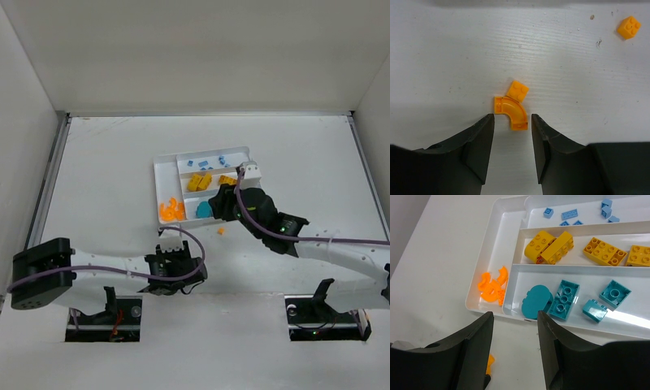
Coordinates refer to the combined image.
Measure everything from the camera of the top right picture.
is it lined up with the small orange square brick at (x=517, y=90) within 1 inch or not yes
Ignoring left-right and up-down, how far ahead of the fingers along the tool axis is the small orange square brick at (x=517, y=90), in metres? 0.020 metres
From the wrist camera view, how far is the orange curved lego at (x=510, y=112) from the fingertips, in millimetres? 6 millimetres
